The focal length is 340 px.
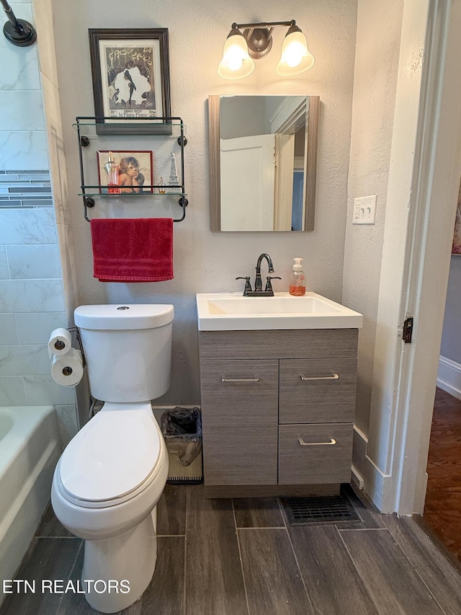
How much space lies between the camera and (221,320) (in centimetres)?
128

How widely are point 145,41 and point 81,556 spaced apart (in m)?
2.13

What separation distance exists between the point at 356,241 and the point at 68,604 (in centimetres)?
177

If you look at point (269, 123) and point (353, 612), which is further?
point (269, 123)

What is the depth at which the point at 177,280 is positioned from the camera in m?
1.75

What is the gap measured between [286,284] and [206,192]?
2.05 feet

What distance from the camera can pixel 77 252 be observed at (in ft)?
5.56

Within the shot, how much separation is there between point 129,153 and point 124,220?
344 mm

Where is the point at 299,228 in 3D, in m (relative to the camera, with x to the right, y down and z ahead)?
(0.35, -0.40, 1.72)

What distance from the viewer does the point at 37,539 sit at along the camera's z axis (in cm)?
131

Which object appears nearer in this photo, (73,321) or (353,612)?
(353,612)

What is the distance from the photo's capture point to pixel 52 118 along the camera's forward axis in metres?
1.47

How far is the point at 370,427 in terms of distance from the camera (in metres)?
1.51

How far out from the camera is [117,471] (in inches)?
41.3

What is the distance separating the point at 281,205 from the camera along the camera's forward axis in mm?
1691

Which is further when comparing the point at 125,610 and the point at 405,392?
the point at 405,392

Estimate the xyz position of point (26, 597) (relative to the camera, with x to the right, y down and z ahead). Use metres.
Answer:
(-0.66, 0.94, 1.10)

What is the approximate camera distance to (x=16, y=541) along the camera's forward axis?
1.19 meters

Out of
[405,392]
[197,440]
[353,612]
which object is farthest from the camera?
[197,440]

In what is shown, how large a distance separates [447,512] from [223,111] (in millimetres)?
2026

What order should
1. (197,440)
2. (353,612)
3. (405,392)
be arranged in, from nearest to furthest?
(353,612) < (405,392) < (197,440)

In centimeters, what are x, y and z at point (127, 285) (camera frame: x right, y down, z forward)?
(-53, -11, 174)

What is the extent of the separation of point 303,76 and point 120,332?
1.45 m
